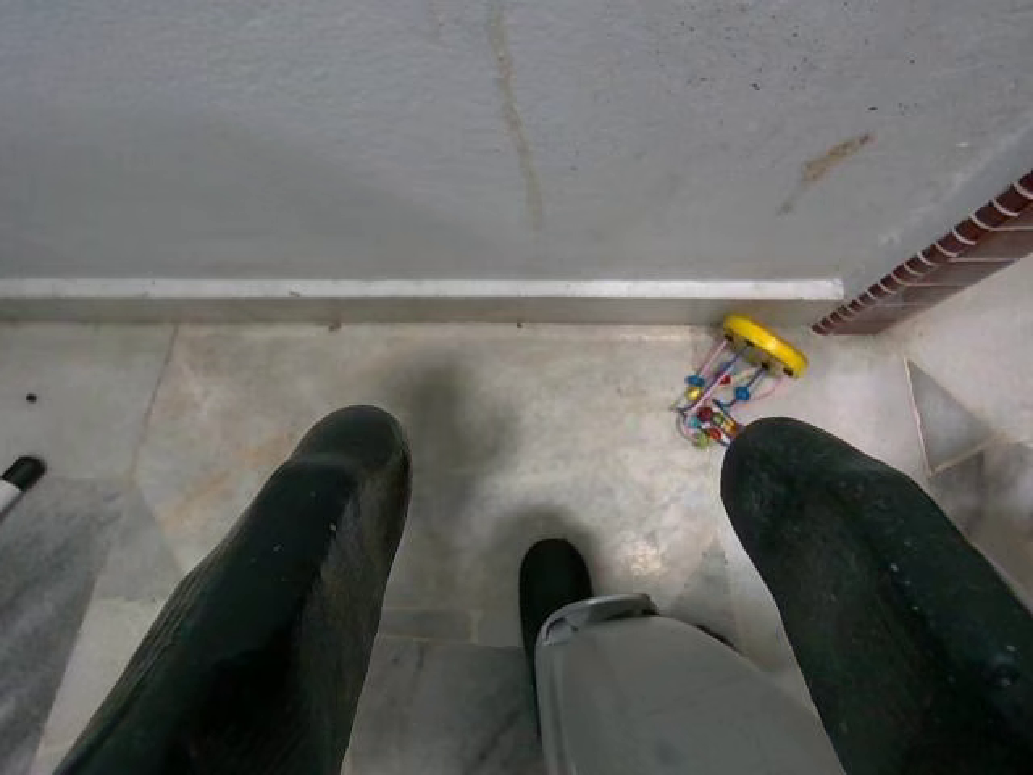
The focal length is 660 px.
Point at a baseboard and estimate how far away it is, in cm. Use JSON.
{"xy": [786, 302], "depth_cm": 60.2}
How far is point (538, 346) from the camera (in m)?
0.689
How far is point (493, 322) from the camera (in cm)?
69.4
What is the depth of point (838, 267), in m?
0.542
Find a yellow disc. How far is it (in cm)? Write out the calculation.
Location: (777, 354)
Endpoints: (723, 322), (803, 373)
Apparent size = sqrt((803 - 723)^2 + (373 - 322)^2) = 95 px
Real size ≈ 8.5 cm
Depth = focal length * real size / apparent size = 660 * 8.5 / 95 = 59.1 cm
